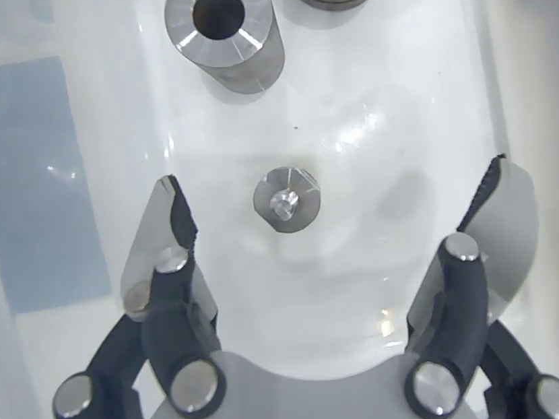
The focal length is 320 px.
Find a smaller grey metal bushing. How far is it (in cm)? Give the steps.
Location: (219, 14)
Edges: (173, 43), (274, 15)
Size in the image = √((274 − 173)² + (43 − 15)²) = 105 px
Actual size ≈ 3.6 cm
Depth = focal length × actual size ÷ size in the image = 320 × 3.6 ÷ 105 = 11.0 cm
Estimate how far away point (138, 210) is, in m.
0.164
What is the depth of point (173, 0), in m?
0.110
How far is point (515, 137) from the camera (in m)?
0.157
